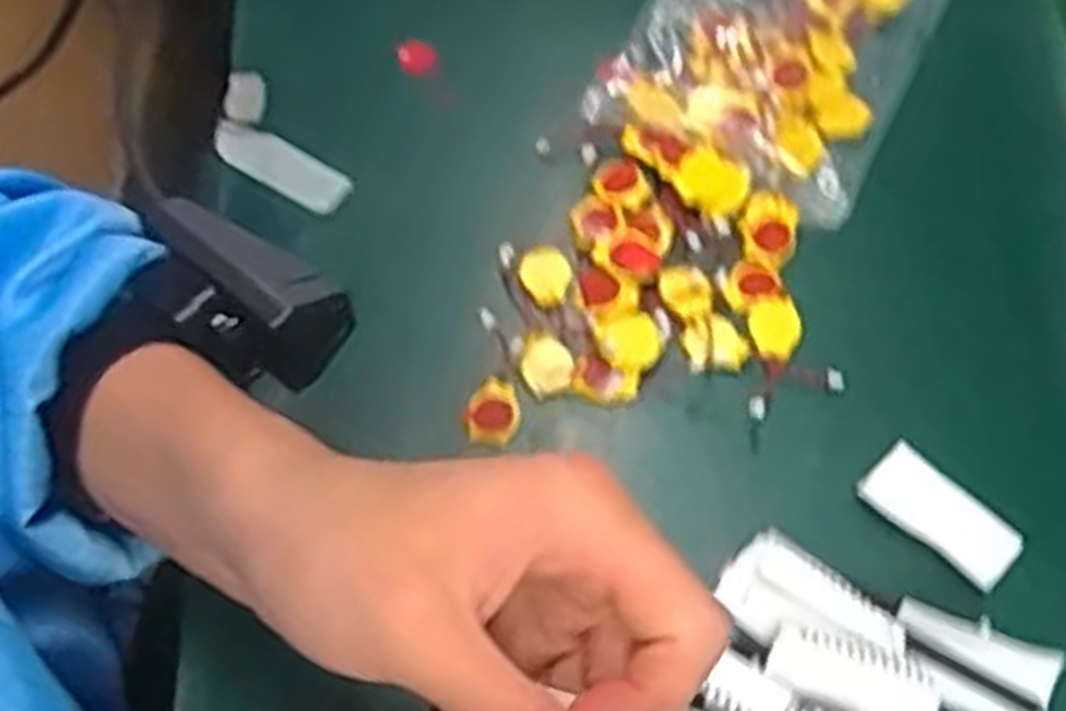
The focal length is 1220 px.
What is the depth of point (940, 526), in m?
0.441
